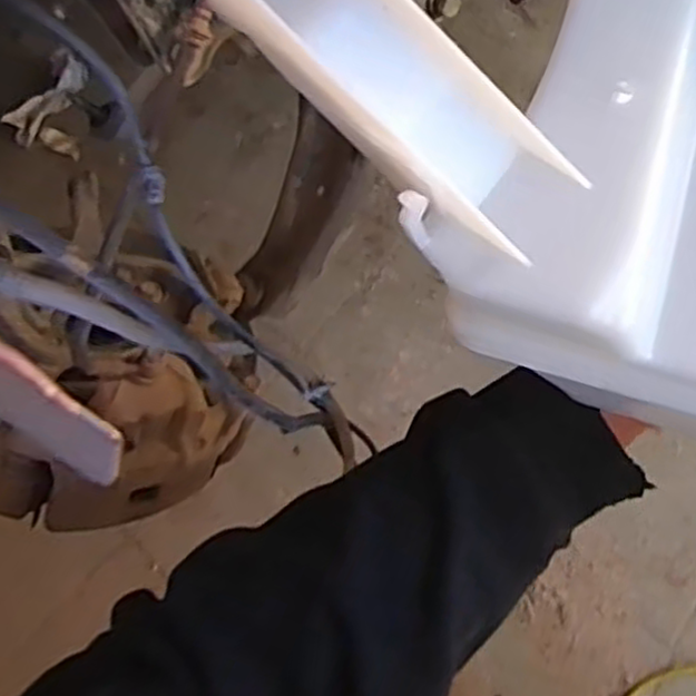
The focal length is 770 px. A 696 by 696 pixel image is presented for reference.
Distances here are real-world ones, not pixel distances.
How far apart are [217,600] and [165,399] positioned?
0.837ft

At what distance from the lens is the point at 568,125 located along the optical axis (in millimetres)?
206

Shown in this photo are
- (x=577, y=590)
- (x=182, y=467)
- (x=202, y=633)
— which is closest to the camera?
(x=202, y=633)

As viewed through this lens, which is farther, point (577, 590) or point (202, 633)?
point (577, 590)

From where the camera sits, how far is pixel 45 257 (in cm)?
25.3

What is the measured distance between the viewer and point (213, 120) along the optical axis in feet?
4.476

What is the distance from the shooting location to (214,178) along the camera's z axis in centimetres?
133.8

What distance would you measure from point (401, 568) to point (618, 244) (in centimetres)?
22.5

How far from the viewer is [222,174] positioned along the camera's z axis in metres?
1.338

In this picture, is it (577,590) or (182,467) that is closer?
(182,467)

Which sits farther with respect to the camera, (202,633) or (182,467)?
(182,467)

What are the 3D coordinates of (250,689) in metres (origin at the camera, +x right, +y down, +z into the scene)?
(-0.035, 0.138, 0.377)

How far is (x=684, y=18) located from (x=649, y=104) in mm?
31

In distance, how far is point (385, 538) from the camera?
0.380 m

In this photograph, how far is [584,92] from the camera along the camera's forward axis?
0.206m

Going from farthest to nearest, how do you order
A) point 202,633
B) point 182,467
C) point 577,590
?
1. point 577,590
2. point 182,467
3. point 202,633

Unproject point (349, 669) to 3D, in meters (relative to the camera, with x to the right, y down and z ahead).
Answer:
(0.006, 0.136, 0.383)

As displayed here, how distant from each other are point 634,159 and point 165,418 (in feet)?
1.581

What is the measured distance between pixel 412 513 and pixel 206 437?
310 millimetres

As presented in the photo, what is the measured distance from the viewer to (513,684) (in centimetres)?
93.4

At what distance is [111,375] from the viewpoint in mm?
614

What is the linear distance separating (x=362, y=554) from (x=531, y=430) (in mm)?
93

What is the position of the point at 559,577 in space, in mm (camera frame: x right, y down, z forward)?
(258, 264, 957)
